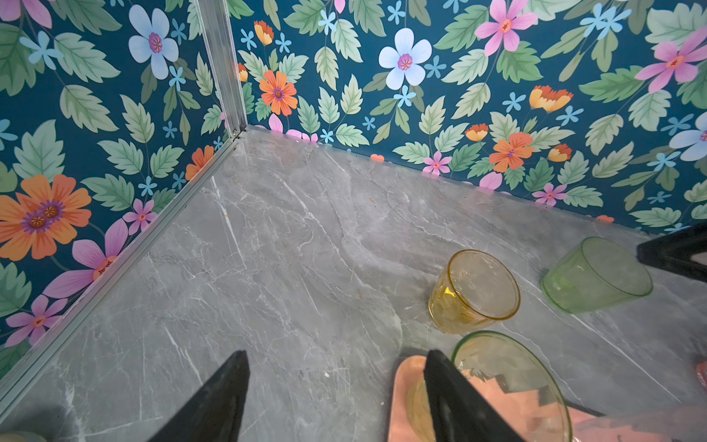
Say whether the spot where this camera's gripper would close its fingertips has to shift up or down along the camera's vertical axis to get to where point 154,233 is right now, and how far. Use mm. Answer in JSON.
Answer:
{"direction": "up", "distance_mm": 37}

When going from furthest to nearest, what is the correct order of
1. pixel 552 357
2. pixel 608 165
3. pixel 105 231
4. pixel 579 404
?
1. pixel 608 165
2. pixel 105 231
3. pixel 552 357
4. pixel 579 404

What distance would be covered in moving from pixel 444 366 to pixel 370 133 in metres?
0.52

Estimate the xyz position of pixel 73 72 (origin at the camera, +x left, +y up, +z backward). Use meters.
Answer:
(0.321, 0.172, -0.298)

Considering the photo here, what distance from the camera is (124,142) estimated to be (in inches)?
14.89

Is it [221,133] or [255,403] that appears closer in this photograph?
[255,403]

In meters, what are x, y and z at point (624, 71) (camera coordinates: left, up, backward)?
(-0.432, 0.214, -0.374)

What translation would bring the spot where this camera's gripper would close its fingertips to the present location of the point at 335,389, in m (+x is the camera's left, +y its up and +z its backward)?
(0.003, -0.130, -0.195)

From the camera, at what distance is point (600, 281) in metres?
0.31

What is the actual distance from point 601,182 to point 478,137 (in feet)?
0.84

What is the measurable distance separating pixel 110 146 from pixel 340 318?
40.3cm

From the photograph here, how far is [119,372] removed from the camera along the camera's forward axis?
278 millimetres

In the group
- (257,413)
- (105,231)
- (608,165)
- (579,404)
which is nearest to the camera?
(257,413)

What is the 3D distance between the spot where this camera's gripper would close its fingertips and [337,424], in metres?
0.23

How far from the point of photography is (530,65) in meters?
0.40

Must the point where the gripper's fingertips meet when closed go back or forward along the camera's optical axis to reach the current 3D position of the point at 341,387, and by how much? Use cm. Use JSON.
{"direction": "forward", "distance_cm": 19.7}

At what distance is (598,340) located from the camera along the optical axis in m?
0.36

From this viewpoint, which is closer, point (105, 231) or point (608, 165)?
point (105, 231)

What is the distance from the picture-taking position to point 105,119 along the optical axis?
0.34 m

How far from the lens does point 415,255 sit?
0.41 meters

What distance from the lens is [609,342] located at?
35.8cm

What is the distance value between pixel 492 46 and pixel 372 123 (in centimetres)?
23.1

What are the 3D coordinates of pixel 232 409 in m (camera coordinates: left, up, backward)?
(0.034, -0.056, -0.080)

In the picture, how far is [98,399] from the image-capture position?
26.2 centimetres

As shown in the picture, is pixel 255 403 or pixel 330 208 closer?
pixel 255 403

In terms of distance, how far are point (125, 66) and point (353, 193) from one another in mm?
389

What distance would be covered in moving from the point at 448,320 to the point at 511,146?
0.37m
